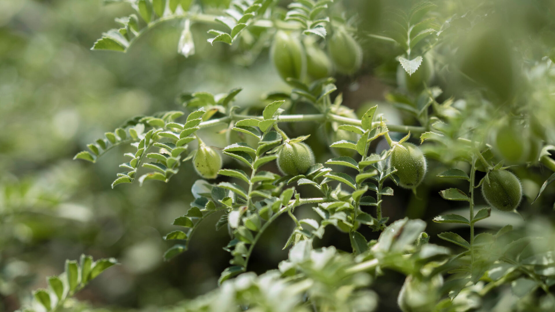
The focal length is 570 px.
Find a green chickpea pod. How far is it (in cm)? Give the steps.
Location: (288, 55)
Opposite edges: (279, 30), (295, 78)
Span in pixels = √((295 - 279)² + (78 - 30)²) = 51 px
True span ≈ 2.6 cm
Depth = focal length · true span / span in pixels = 570 · 2.6 / 51 = 29.1 cm
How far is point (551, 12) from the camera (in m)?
0.20
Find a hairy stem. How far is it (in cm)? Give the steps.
Location: (311, 119)
Opposite edges: (201, 122), (424, 128)
Span in pixels = √((424 - 201)² + (128 - 122)²) = 223 px
True span ≈ 10.1 cm
Depth = focal length · true span / span in pixels = 570 · 10.1 / 223 = 25.8 cm
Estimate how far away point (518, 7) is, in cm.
18.8
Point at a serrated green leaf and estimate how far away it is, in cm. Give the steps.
Location: (451, 219)
Opposite edges: (433, 218), (469, 221)
Span in pixels = √((469 - 433)² + (221 - 218)²) = 36 px
True span ≈ 1.4 cm
Depth = focal length · true span / span in pixels = 570 · 1.4 / 36 = 22.2 cm
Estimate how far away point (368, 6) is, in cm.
21.1
